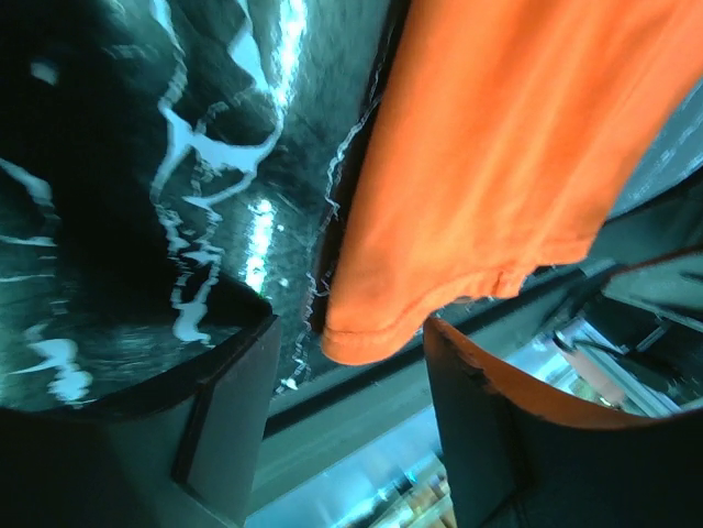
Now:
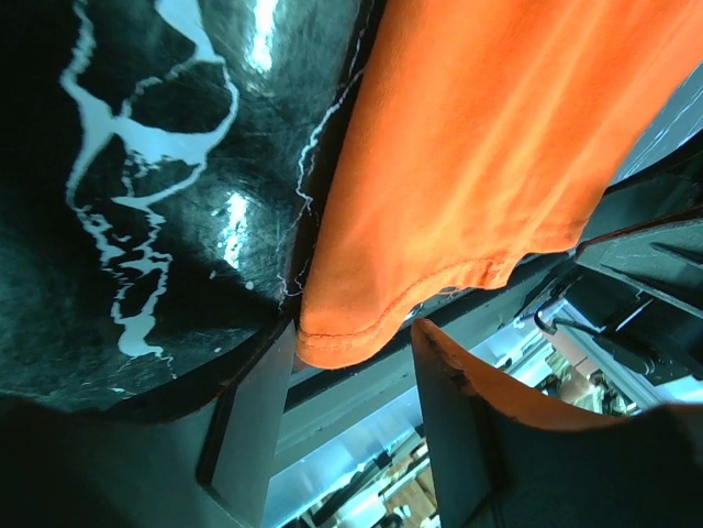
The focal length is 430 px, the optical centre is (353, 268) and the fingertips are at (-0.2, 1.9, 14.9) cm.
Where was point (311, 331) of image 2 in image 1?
[336, 328]
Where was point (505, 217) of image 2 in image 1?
[512, 228]
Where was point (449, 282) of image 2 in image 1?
[464, 290]
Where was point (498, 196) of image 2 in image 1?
[504, 208]
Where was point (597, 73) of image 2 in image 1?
[586, 95]
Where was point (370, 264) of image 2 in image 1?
[389, 266]
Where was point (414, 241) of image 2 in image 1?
[429, 248]
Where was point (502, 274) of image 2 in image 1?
[513, 283]
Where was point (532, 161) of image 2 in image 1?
[533, 175]
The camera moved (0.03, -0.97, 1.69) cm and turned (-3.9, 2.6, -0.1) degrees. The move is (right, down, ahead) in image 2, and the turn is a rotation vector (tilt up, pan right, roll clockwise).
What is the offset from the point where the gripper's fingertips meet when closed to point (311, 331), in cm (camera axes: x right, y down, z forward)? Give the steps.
In image 1: (336, 328)
Lens distortion: small
Corrected for the turn = (336, 328) rotated by (3.9, -2.6, 0.1) degrees = (317, 298)
Shift in y = 298 - 331 = -33 px
Pixels from centre = 298 - 268 = 30 px
Depth = (focal length * move down - pixels from centre * move ahead) / shift = (430 * (-0.97) - 30 * 1.69) / (-33) = (-417.1 - 50.7) / (-33) = -467.8 / (-33) = 14.2 cm
Right of the camera = (x - centre x) * depth / focal length = (311 - 353) * 14.2 / 430 = -1.4 cm
Down from the camera = (y - centre y) * depth / focal length = (331 - 268) * 14.2 / 430 = 2.1 cm
From the fingertips = (right, down, depth) - fingertips = (-1.4, 2.1, 14.2) - (-0.2, 1.9, 14.9) = (-1.2, 0.2, -0.7) cm
Between the fingers? yes
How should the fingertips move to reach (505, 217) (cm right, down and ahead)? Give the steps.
In image 1: (512, 228)
Lens distortion: small
Corrected for the turn = (512, 228) rotated by (3.9, -2.6, 0.1) degrees = (492, 199)
Shift in y = 199 - 217 = -18 px
Pixels from centre = 199 - 268 = -69 px
Depth = (focal length * move down - pixels from centre * move ahead) / shift = (430 * (-0.97) - (-69) * 1.69) / (-18) = (-417.1 - (-116.61)) / (-18) = -300.49 / (-18) = 16.7 cm
Right of the camera = (x - centre x) * depth / focal length = (505 - 353) * 16.7 / 430 = 5.9 cm
Down from the camera = (y - centre y) * depth / focal length = (217 - 268) * 16.7 / 430 = -2.0 cm
From the fingertips = (right, down, depth) - fingertips = (5.9, -2.0, 16.7) - (-0.2, 1.9, 14.9) = (6.1, -3.9, 1.8) cm
Between the fingers? no
